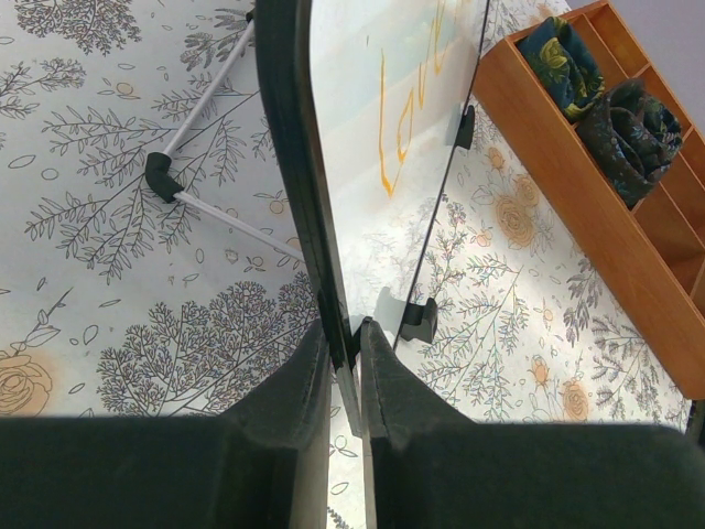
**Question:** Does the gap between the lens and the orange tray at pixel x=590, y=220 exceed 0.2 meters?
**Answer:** yes

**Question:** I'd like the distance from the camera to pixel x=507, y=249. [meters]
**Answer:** 0.357 meters

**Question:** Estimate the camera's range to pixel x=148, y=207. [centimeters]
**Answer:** 22.6 centimeters

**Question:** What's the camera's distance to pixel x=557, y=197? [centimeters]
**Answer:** 40.3 centimeters

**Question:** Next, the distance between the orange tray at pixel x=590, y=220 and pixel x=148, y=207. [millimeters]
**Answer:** 341 millimeters

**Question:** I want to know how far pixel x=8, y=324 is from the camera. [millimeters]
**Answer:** 182 millimeters

